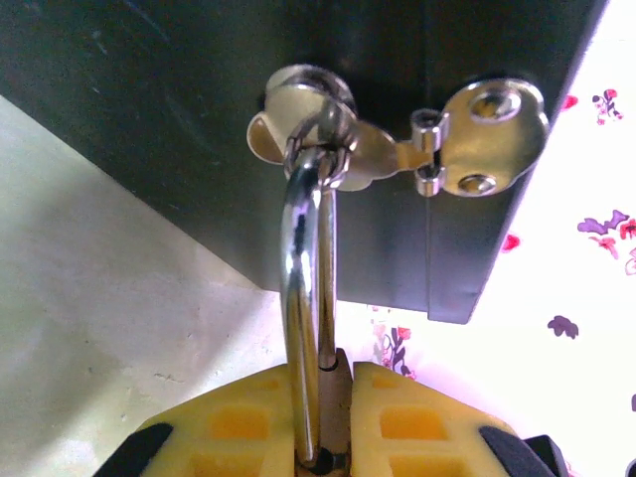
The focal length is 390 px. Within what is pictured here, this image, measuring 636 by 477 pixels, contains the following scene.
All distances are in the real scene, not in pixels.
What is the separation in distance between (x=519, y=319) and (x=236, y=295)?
58.9 cm

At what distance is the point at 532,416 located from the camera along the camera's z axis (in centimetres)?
57.3

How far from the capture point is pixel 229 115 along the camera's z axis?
62mm

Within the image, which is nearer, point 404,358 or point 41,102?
point 41,102

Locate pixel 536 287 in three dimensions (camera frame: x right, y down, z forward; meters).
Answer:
(0.347, 0.079, 0.617)

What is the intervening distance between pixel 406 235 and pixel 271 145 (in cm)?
4.0

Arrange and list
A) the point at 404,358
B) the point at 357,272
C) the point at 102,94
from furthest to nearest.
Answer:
the point at 404,358
the point at 357,272
the point at 102,94

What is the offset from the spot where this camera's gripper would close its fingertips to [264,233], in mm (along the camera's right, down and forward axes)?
(-16, -31, 12)

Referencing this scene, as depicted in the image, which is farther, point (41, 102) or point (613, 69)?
point (613, 69)

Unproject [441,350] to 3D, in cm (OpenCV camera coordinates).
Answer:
(20.0, 18.1, 62.9)

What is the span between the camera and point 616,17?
64.3 centimetres

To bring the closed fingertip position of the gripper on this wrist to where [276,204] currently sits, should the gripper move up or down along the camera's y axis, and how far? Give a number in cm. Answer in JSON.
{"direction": "up", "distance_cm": 3.8}

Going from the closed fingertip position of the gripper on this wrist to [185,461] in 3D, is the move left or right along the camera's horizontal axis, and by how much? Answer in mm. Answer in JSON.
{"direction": "left", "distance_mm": 20}

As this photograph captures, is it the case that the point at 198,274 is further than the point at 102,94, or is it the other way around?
the point at 198,274

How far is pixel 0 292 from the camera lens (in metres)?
0.069

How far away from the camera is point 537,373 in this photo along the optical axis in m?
0.586

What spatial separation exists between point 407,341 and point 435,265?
22.87 inches

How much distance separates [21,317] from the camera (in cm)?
7.3

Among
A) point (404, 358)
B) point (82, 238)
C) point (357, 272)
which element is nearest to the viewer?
point (82, 238)

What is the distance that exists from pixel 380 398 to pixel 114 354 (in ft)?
0.215

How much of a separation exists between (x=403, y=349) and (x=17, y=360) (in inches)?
24.64

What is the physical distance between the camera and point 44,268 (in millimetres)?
76

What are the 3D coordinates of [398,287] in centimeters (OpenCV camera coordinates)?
(2.6, 1.6, 12.3)

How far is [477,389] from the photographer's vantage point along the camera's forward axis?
1.973ft

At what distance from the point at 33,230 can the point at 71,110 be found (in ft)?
0.078

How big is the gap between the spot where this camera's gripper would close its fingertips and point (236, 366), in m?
0.071

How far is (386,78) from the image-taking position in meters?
0.049
